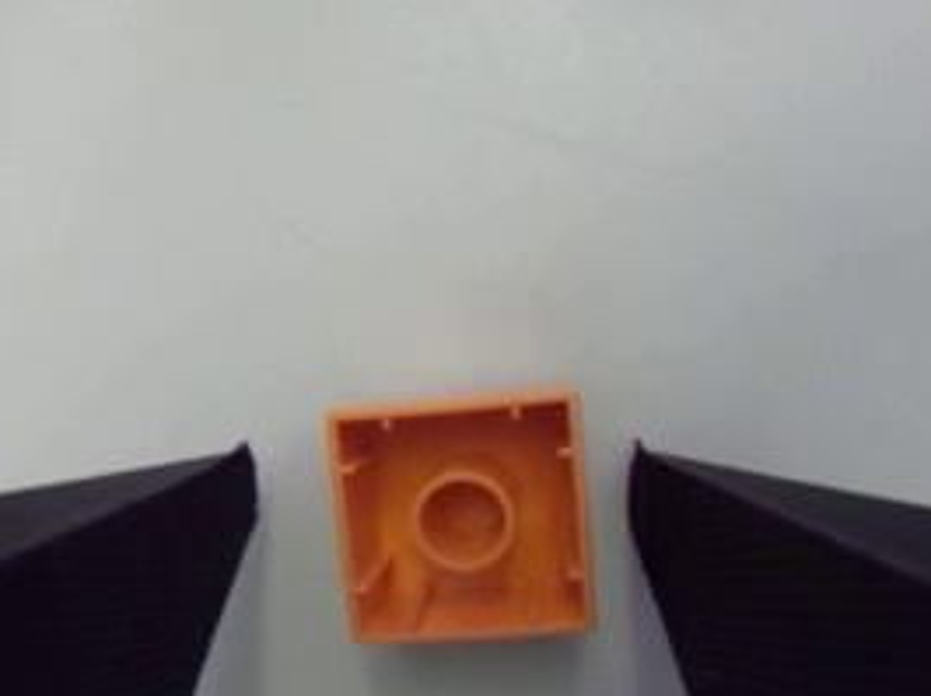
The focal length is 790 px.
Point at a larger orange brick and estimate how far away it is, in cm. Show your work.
Position in the image: (460, 501)
Edge pixels: (342, 530), (587, 509)
Size in pixels = √((587 - 342)² + (530 - 509)²) = 246 px
Real size ≈ 3.2 cm
Depth = focal length · real size / size in pixels = 790 · 3.2 / 246 = 10.3 cm
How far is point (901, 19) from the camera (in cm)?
11.5
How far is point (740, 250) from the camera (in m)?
0.115
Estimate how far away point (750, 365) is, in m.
0.113
